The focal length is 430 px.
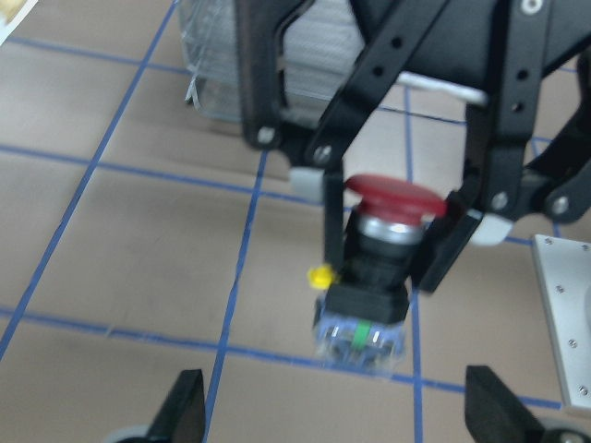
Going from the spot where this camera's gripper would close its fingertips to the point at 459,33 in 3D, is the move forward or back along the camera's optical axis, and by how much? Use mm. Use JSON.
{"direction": "back", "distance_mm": 25}

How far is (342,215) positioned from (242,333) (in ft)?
1.202

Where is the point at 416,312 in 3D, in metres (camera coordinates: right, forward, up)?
(0.151, 0.555, -0.119)

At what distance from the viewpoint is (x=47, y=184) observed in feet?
1.850

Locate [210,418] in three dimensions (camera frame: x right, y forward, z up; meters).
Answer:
(-0.096, 0.457, -0.212)

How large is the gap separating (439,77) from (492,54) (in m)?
0.017

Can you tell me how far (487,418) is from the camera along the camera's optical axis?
0.128 metres

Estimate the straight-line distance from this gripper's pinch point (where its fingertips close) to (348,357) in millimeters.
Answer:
52

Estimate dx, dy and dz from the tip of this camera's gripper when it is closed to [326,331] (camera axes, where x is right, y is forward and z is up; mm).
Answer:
(1, 43, 5)

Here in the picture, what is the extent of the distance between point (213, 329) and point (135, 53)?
1.592 feet

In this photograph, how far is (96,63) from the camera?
0.683 m

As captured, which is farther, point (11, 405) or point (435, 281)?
point (11, 405)

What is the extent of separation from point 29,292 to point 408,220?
0.484m

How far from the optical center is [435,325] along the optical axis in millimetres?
550

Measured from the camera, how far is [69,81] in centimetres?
65.6

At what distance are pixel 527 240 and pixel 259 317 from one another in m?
0.421

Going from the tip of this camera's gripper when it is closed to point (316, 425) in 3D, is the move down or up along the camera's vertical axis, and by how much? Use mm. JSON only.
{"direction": "down", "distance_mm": 168}

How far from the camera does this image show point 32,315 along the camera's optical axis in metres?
0.481

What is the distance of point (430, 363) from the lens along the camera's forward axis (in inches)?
20.65

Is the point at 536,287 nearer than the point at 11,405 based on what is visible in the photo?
No

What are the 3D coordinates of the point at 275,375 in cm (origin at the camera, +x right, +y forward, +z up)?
(-2.7, 48.9, -17.7)

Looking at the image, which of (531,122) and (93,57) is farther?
(93,57)

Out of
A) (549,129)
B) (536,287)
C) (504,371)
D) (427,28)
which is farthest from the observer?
(549,129)

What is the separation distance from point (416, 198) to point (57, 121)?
60.7cm

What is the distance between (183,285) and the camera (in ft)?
1.720

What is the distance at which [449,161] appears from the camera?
27.34 inches

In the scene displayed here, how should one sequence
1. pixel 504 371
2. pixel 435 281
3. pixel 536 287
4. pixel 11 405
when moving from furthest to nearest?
pixel 536 287, pixel 504 371, pixel 11 405, pixel 435 281
